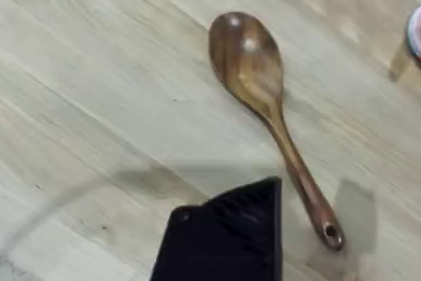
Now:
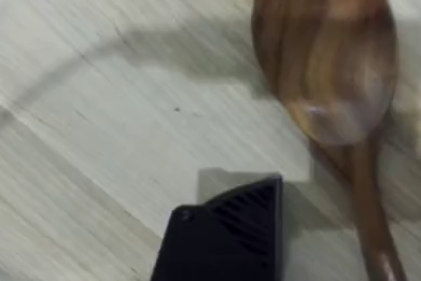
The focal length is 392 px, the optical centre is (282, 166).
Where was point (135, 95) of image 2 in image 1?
[150, 95]
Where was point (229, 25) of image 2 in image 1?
[195, 56]
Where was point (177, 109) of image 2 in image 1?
[174, 100]
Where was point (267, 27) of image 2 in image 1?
[215, 53]
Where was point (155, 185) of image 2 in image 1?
[165, 141]
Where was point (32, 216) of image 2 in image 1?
[96, 167]
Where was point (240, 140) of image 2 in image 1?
[209, 112]
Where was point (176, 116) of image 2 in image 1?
[173, 104]
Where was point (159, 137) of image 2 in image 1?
[165, 115]
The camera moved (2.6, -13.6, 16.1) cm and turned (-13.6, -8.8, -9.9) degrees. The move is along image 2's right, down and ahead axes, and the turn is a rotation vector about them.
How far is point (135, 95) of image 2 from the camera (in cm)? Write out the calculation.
Match in image 1: (150, 95)
Lens distortion: small
With the camera's turn undone = (150, 95) rotated by (13.6, 8.8, 9.9) degrees = (229, -20)
Parallax in y = -20 − 95 = -115 px
Pixels from centre = -20 − 166 = -186 px
Depth = (focal length × move down − pixels from centre × move ahead) / parallax = (392 × (-13.6) − (-186) × 16.1) / (-115) = (-5331.2 − (-2994.6)) / (-115) = -2336.6 / (-115) = 20.3 cm
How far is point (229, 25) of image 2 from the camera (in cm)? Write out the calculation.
Match in image 1: (195, 56)
Lens distortion: small
With the camera's turn undone = (195, 56) rotated by (13.6, 8.8, 9.9) degrees = (281, -60)
Parallax in y = -60 − 25 = -85 px
Pixels from centre = -60 − 166 = -226 px
Depth = (focal length × move down − pixels from centre × move ahead) / parallax = (392 × (-13.6) − (-226) × 16.1) / (-85) = (-5331.2 − (-3638.6)) / (-85) = -1692.6 / (-85) = 19.9 cm
